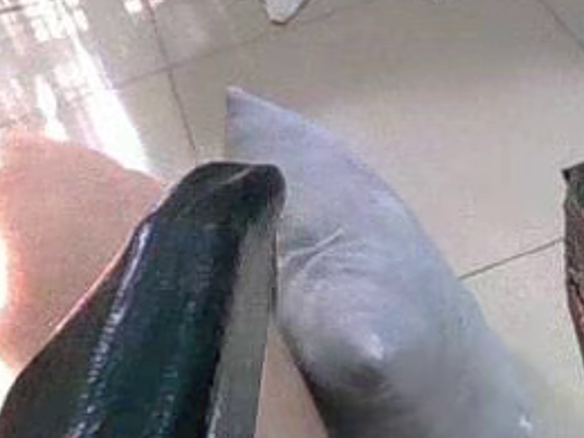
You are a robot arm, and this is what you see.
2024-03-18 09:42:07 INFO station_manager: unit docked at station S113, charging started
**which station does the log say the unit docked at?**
it docked at station S113.

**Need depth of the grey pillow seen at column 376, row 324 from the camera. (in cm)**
roughly 55.9 cm

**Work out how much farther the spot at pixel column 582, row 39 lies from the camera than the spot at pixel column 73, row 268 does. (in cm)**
roughly 57.9 cm

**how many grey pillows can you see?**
there's one grey pillow.

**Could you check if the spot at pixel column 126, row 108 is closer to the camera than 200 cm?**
yes

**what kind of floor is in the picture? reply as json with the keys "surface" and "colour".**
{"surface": "tiled floor", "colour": "off-white"}

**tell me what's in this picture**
a dark gripper finger reaches in over a couple of soft, pillow-like things, with a shiny pale tiled floor behind them.

